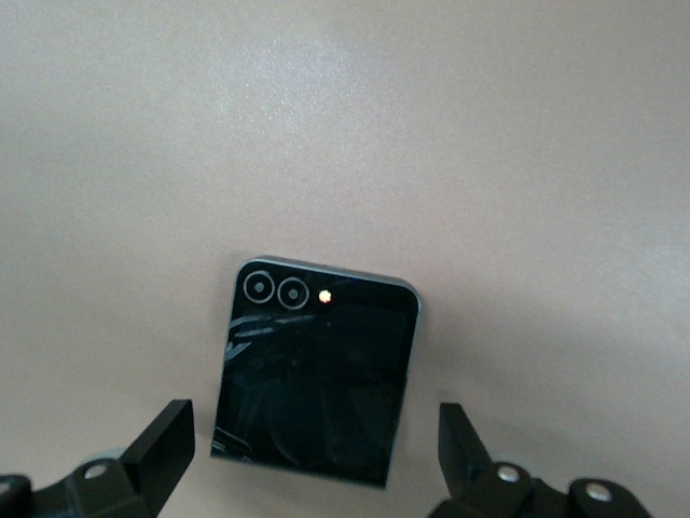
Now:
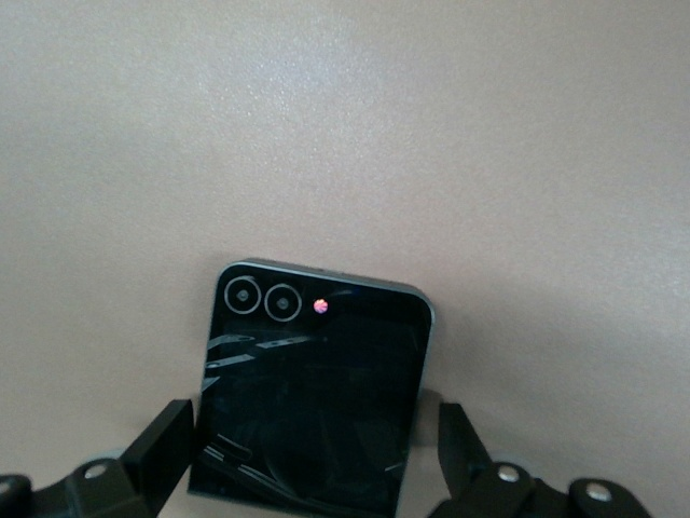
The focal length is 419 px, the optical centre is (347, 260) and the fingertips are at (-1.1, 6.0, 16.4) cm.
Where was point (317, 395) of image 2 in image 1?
[322, 372]
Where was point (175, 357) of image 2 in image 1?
[198, 342]
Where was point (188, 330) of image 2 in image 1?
[210, 318]
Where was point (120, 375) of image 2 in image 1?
[148, 357]
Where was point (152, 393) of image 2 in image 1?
[177, 372]
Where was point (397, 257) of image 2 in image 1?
[390, 255]
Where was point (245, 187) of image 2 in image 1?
[259, 194]
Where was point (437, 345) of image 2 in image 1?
[423, 330]
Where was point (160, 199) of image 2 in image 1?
[185, 204]
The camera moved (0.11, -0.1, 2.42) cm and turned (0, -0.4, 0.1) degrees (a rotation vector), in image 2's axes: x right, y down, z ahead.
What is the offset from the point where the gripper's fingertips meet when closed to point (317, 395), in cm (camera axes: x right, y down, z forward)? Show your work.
Same point in image 1: (322, 372)
Lens distortion: small
With the camera's turn undone = (322, 372) rotated by (0, 0.4, -0.1) degrees = (325, 372)
Parallax in y = 372 - 395 = -23 px
Pixels from centre = 372 - 260 = 112 px
Depth = (focal length * move down - pixels from centre * move ahead) / parallax = (419 * (-0.1) - 112 * 2.42) / (-23) = (-41.9 - 271.04) / (-23) = -312.94 / (-23) = 13.6 cm
Right of the camera = (x - centre x) * depth / focal length = (317 - 347) * 13.6 / 419 = -1.0 cm
Down from the camera = (y - centre y) * depth / focal length = (395 - 260) * 13.6 / 419 = 4.4 cm
From the fingertips = (right, down, depth) - fingertips = (-1.0, 4.4, 13.6) - (-1.1, 6.0, 16.4) = (0.1, -1.6, -2.8) cm
Is that point where the fingertips would close? no
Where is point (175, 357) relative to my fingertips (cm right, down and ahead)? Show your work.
Same point in image 1: (198, 342)
Lens distortion: small
With the camera's turn undone = (198, 342) rotated by (0, 0.4, -0.1) degrees = (201, 342)
Parallax in x = 201 - 175 = 26 px
Pixels from centre = 201 - 347 = -146 px
Depth = (focal length * move right - pixels from centre * move ahead) / parallax = (419 * 0.11 - (-146) * 2.42) / 26 = (46.09 - (-353.32)) / 26 = 399.41 / 26 = 15.4 cm
Right of the camera = (x - centre x) * depth / focal length = (175 - 347) * 15.4 / 419 = -6.3 cm
Down from the camera = (y - centre y) * depth / focal length = (357 - 260) * 15.4 / 419 = 3.6 cm
From the fingertips = (right, down, depth) - fingertips = (-6.3, 3.6, 15.4) - (-1.1, 6.0, 16.4) = (-5.2, -2.4, -1.0) cm
Is that point where the fingertips would close? no
